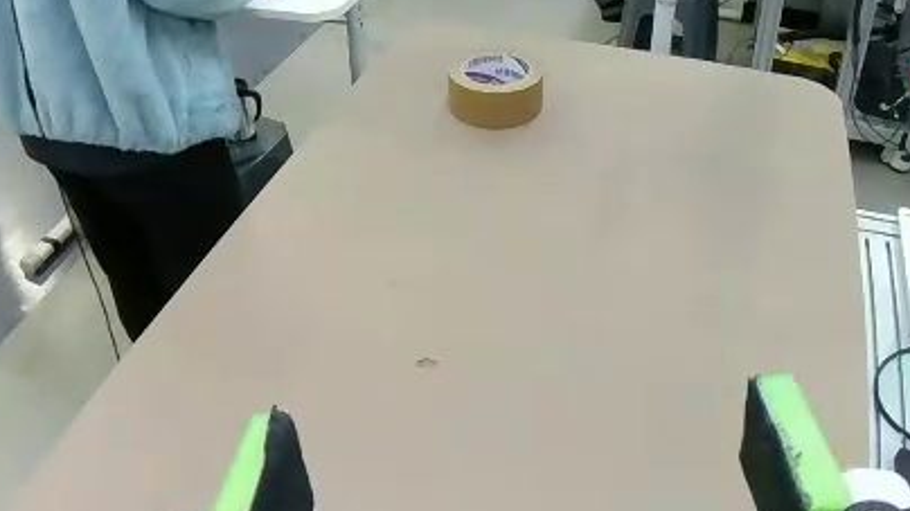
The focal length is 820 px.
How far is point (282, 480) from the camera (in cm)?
12.5
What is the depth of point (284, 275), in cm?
72.5
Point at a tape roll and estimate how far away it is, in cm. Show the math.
Position in the image: (496, 88)
Opposite edges: (449, 92), (541, 92)
Apparent size = 541 - 449 = 92 px
Physical size ~ 10.5 cm
Depth = focal length * physical size / apparent size = 820 * 10.5 / 92 = 93.6 cm
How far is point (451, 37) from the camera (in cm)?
110.5
